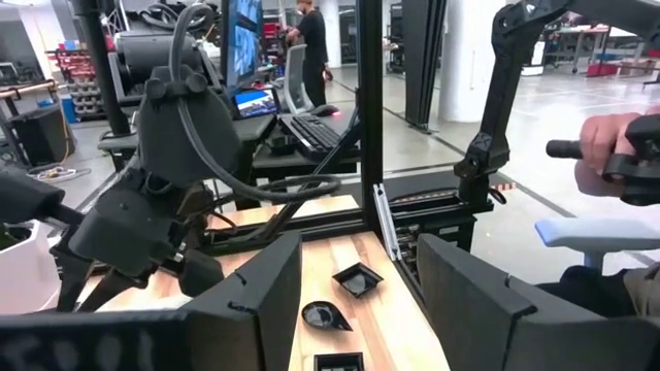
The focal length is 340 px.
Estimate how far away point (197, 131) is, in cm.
21.8
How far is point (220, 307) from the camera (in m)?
0.060
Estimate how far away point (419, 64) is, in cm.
364.3
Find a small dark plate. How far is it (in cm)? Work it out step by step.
Position in the image: (358, 278)
Opposite edges: (347, 268), (370, 289)
Size in the image = sqrt((370 - 347)^2 + (289 - 268)^2) = 31 px
True size ≈ 5.3 cm
Distance from the camera = focal length * true size / size in the image = 340 * 5.3 / 31 = 58.1 cm
